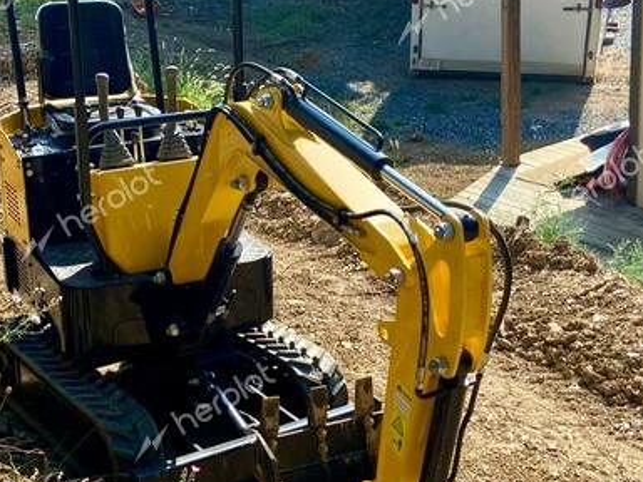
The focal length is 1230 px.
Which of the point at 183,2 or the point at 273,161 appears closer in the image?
the point at 273,161

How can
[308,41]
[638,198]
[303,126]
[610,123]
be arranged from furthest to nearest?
[308,41]
[610,123]
[638,198]
[303,126]

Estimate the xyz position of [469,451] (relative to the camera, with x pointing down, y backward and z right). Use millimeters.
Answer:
(1195, -7046, 837)

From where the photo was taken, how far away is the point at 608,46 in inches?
778

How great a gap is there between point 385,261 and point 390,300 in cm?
461

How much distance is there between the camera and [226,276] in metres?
6.34

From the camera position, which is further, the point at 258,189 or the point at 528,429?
the point at 528,429

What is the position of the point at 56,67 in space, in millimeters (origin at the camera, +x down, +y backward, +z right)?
(-1079, -7576, -1650)

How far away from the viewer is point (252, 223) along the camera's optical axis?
1091 cm

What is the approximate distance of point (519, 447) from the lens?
7112 mm

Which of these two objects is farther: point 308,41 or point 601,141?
point 308,41

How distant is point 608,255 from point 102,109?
228 inches

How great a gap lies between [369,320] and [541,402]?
1.53 m

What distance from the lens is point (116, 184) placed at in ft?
20.4

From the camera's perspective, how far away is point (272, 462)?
536cm

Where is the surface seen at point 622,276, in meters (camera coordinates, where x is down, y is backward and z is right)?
(0.27, -9.30, 2.21)

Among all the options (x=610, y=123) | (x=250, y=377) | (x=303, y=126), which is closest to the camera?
(x=303, y=126)

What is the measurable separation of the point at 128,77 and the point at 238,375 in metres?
2.23

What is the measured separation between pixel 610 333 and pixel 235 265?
3.08 meters

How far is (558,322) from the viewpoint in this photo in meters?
8.64

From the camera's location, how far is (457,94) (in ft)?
55.9

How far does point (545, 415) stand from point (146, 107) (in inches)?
120

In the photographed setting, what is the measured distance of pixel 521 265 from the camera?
9729 mm
